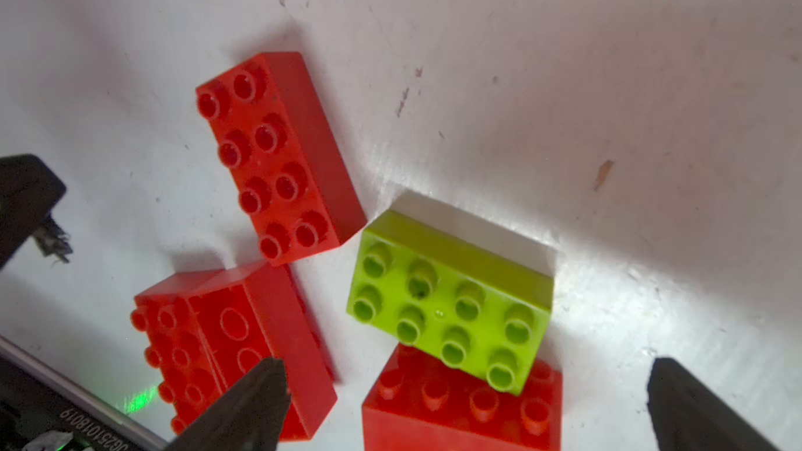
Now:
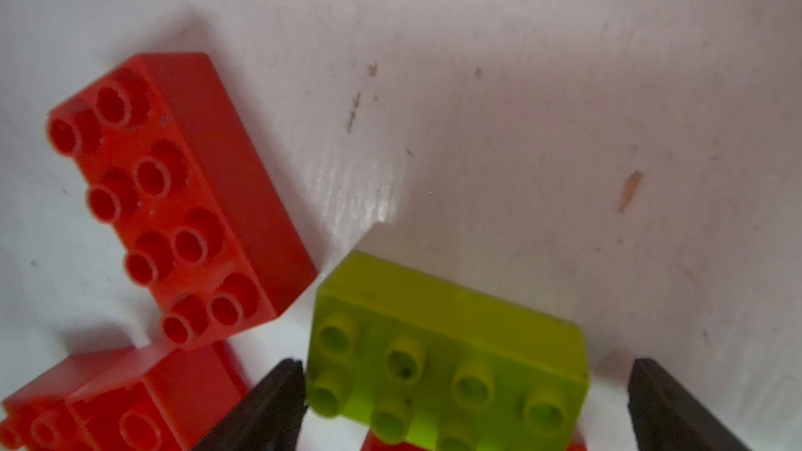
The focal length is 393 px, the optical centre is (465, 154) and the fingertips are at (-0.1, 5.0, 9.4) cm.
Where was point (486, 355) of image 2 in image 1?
[479, 287]
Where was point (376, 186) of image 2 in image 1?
[415, 158]
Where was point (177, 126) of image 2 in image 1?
[282, 104]
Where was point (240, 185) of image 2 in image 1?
[319, 149]
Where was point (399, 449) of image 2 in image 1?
[417, 359]
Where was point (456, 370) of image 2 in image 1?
[457, 294]
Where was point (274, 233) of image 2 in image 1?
[339, 186]
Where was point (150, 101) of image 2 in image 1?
[266, 85]
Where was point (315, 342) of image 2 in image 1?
[358, 268]
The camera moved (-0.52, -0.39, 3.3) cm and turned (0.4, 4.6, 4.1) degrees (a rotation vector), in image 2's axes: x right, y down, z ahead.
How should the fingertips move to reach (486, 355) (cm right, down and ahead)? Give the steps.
In image 1: (479, 287)
Lens distortion: small
Corrected for the turn = (479, 287) rotated by (-0.4, -4.6, -4.1) degrees = (457, 290)
Parallax in y = 290 − 355 = -65 px
Pixels from centre = 290 − 154 = 136 px
Depth = (focal length × move down − pixels from centre × move ahead) / parallax = (393 × (-0.39) − 136 × 3.3) / (-65) = (-153.27 − 448.8) / (-65) = -602.07 / (-65) = 9.3 cm
Right of the camera ≈ 0.5 cm
Down from the camera ≈ 4.4 cm
From the fingertips = (right, down, depth) − fingertips = (0.5, 4.4, 9.3) − (-0.1, 5.0, 9.4) = (0.6, -0.6, -0.1) cm
Between the fingers? yes
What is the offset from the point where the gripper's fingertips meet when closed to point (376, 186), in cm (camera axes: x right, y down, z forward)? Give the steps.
In image 1: (415, 158)
Lens distortion: small
Corrected for the turn = (415, 158) rotated by (-0.4, -4.6, -4.1) degrees = (383, 166)
Parallax in y = 166 − 186 = -20 px
Pixels from centre = 166 − 154 = 12 px
Depth = (focal length × move down − pixels from centre × move ahead) / parallax = (393 × (-0.39) − 12 × 3.3) / (-20) = (-153.27 − 39.6) / (-20) = -192.87 / (-20) = 9.6 cm
Right of the camera = (x − centre x) × depth / focal length = (376 − 465) × 9.6 / 393 = -2.2 cm
Down from the camera = (y − centre y) × depth / focal length = (186 − 154) × 9.6 / 393 = 0.8 cm
From the fingertips = (right, down, depth) − fingertips = (-2.2, 0.8, 9.6) − (-0.1, 5.0, 9.4) = (-2.1, -4.2, 0.2) cm
Between the fingers? no
